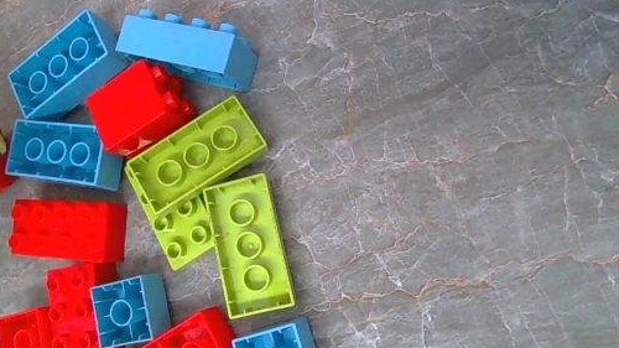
> Suppose the lime-green lego brick seen at (250,248) is moved to where the red lego brick seen at (140,108) now sits. Which way does it go in the image, left or right?
left
> Taking x to grow rightward, would the offset dx = x_object - x_centre for the red lego brick seen at (140,108) be positive or negative?
negative
